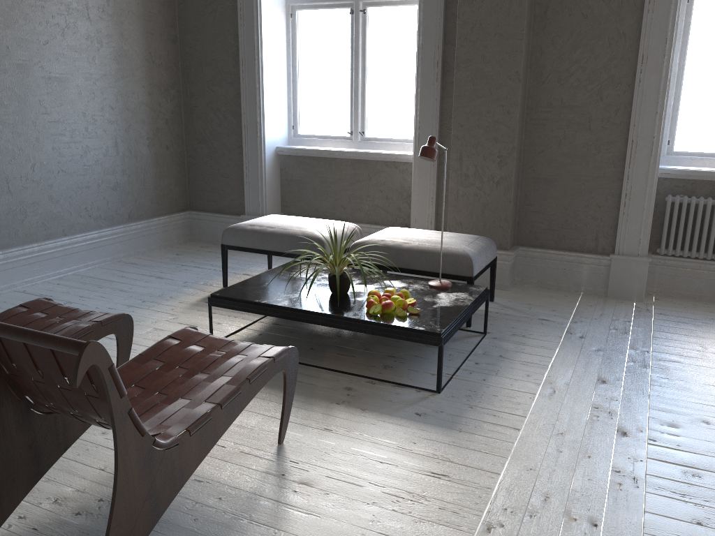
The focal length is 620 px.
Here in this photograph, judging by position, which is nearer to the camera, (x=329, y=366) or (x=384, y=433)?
(x=384, y=433)

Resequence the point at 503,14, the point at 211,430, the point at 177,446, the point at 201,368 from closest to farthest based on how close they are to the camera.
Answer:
1. the point at 177,446
2. the point at 211,430
3. the point at 201,368
4. the point at 503,14

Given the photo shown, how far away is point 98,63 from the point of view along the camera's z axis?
4.65 meters

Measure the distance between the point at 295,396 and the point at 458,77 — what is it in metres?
2.58

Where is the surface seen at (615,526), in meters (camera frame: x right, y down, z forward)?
(0.74, 0.82, 1.97)

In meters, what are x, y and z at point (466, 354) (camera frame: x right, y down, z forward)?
(0.44, 0.46, 3.30)

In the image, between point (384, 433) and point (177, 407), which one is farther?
point (384, 433)

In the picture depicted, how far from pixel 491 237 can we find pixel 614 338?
1.21 metres

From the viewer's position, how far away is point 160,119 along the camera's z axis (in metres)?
5.29

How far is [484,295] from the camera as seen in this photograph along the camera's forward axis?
11.2ft

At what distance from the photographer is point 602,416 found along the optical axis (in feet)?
8.77

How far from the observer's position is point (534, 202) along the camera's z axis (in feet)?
14.6

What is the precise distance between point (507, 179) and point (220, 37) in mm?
2748

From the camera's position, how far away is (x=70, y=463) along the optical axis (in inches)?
88.4

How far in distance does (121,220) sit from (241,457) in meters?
3.35

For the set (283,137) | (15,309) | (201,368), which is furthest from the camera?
(283,137)

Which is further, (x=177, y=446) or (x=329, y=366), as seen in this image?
(x=329, y=366)

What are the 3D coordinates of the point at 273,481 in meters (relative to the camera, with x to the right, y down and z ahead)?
(-0.39, 0.75, 2.16)

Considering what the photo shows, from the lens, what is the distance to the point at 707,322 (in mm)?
3893

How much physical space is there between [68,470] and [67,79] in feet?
10.7

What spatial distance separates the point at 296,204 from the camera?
18.1 ft

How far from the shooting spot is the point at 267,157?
531 cm

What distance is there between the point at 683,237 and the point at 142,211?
13.9 feet
